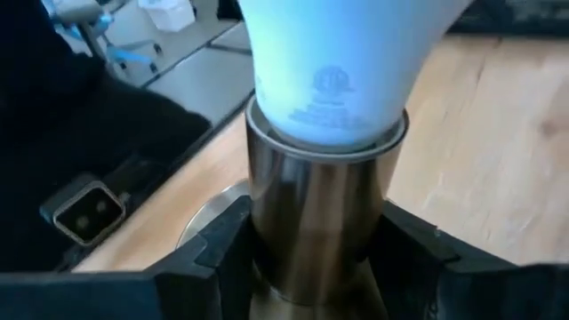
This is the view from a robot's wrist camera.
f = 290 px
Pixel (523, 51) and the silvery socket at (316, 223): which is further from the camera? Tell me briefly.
Pixel (523, 51) is further.
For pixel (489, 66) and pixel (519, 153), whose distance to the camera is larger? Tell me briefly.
Pixel (489, 66), I'd say.
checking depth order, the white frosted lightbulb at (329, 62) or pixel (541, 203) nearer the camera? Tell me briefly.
the white frosted lightbulb at (329, 62)
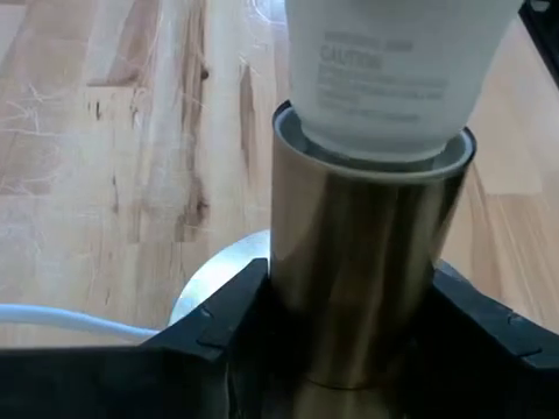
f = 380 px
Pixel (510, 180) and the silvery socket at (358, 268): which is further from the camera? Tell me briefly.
Pixel (510, 180) is further.
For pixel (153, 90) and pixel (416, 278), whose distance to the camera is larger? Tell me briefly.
Pixel (153, 90), I'd say.
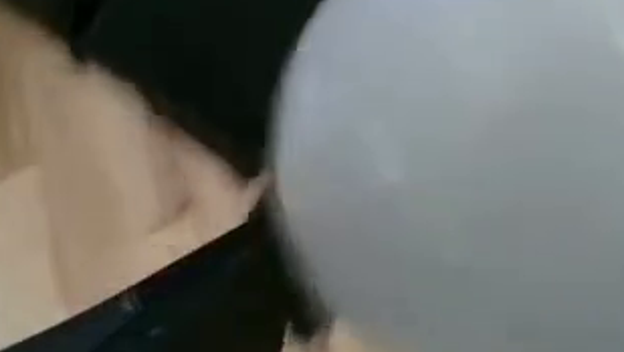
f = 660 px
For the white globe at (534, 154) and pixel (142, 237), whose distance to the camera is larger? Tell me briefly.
Pixel (142, 237), I'd say.
